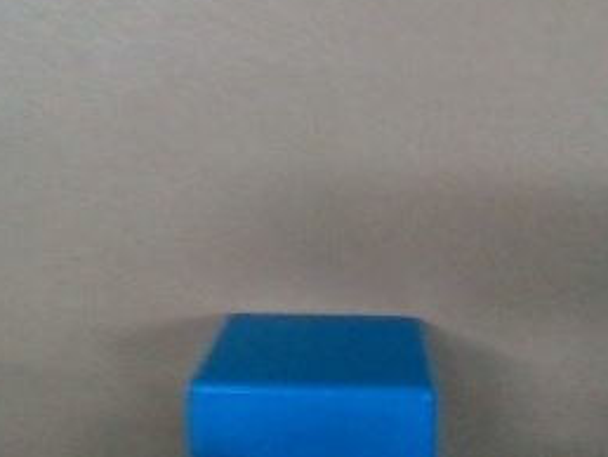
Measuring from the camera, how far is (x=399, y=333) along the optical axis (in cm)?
21.4

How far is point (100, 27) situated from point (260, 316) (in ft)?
0.264

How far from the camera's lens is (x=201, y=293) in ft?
0.750

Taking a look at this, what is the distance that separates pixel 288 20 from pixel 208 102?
0.028 metres

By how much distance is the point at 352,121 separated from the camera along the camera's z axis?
21.8 cm

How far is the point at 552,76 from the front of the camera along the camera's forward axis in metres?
0.212

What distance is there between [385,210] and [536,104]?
0.044m

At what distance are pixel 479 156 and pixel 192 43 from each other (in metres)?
0.074

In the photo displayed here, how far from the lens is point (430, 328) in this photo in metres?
0.226

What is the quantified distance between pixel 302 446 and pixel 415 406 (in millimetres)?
23

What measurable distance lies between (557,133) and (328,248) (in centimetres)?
6.1

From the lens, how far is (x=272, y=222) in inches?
8.81

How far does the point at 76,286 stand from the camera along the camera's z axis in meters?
0.231

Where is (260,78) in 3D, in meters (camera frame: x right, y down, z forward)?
(-0.011, -0.036, 0.217)

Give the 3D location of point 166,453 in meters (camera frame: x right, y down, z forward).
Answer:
(-0.035, 0.057, 0.238)

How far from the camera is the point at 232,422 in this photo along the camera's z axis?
18.1 centimetres

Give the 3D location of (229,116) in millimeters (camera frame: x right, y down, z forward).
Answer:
(-18, -27, 219)

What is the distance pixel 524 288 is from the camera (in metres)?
0.223
